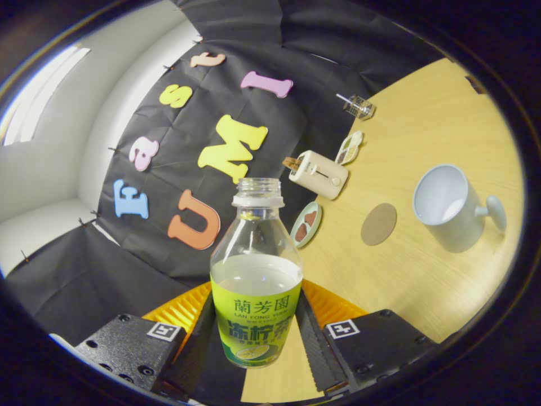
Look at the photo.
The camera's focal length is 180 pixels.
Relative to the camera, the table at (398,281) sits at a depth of 21 centimeters.
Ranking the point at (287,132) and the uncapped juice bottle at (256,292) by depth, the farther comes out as the point at (287,132).
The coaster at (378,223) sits 35 centimeters from the camera.
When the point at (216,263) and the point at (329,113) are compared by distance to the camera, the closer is the point at (216,263).
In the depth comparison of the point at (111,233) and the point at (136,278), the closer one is the point at (136,278).
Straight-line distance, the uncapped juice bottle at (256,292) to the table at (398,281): 26 centimeters.
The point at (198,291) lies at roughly 11 centimeters from the camera.
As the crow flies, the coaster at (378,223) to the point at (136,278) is 110 centimeters.
